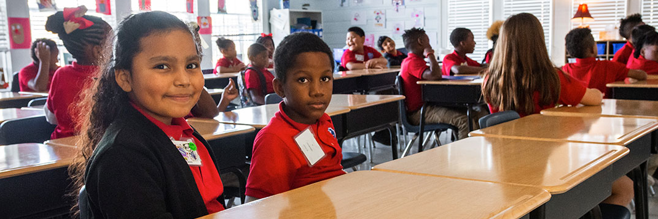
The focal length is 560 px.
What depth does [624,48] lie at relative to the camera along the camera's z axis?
4.95 m

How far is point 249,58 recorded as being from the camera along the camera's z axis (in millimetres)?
4174

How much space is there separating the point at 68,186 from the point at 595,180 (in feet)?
4.96

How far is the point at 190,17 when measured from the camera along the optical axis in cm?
784

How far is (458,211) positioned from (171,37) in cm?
64

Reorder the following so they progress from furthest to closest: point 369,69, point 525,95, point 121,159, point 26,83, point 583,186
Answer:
1. point 369,69
2. point 26,83
3. point 525,95
4. point 583,186
5. point 121,159

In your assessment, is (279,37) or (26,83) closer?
(26,83)

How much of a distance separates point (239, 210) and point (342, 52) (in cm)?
732

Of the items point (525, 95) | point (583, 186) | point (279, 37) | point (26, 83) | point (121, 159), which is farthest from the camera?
point (279, 37)

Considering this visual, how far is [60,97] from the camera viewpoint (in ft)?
8.08

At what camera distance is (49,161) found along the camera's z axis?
5.48ft

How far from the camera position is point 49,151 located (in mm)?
1850

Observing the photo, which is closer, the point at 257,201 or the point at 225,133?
the point at 257,201

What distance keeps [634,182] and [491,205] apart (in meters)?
1.21

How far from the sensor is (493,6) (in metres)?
8.80

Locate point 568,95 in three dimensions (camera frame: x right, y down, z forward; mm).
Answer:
(1093, -65, 2557)

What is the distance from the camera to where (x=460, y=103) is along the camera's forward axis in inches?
159

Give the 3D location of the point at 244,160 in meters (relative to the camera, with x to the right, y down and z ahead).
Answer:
(-0.36, 0.22, 2.37)

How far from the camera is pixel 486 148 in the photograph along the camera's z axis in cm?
161

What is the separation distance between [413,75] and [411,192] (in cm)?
331

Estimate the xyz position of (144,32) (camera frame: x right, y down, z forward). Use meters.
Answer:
(-0.36, -0.15, 1.08)

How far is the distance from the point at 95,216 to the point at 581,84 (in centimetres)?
226

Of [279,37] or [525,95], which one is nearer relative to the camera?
[525,95]
